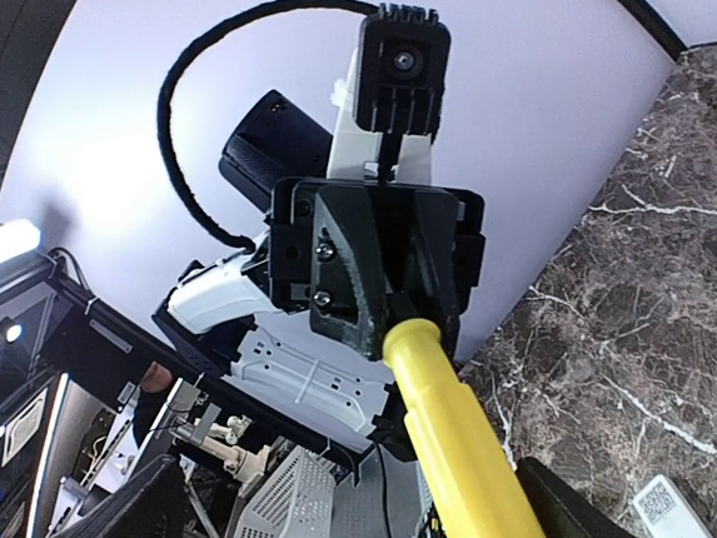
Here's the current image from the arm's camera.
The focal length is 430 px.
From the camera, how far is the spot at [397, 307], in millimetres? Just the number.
133
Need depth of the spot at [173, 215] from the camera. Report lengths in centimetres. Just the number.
65.5
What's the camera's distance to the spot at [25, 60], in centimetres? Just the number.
207.5
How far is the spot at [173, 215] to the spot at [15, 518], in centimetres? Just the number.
573.6
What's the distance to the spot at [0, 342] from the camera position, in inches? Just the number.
122.4
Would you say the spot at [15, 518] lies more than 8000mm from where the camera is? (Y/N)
N
